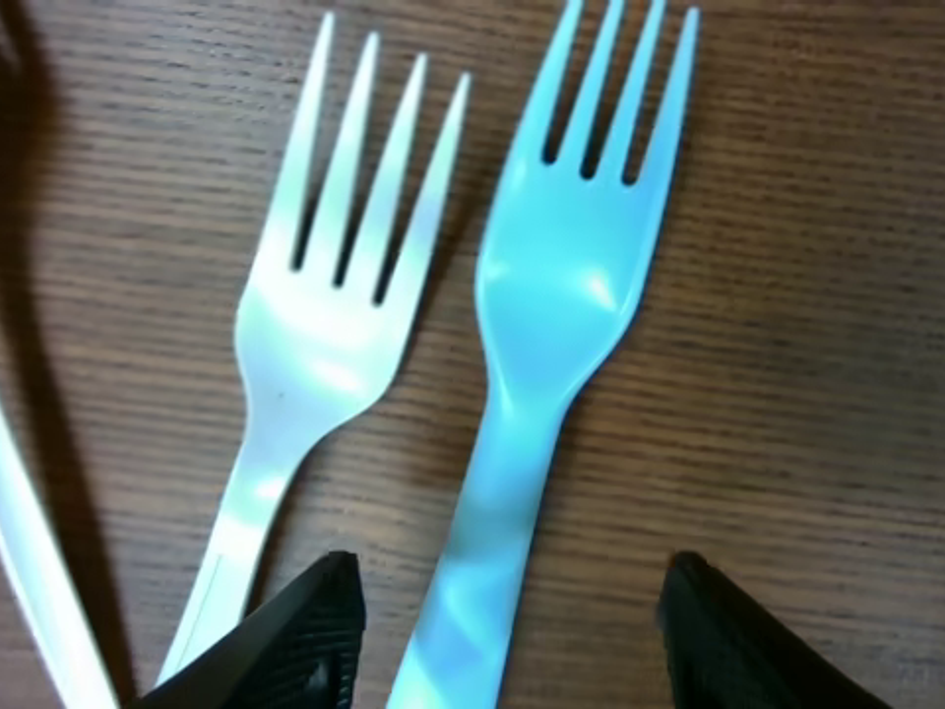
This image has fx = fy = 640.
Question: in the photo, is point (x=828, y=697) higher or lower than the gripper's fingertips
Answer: lower

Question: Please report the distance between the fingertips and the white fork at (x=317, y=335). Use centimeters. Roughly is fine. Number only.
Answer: 5

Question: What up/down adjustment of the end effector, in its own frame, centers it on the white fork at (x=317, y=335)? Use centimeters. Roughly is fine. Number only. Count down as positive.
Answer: -3

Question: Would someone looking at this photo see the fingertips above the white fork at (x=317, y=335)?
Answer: no

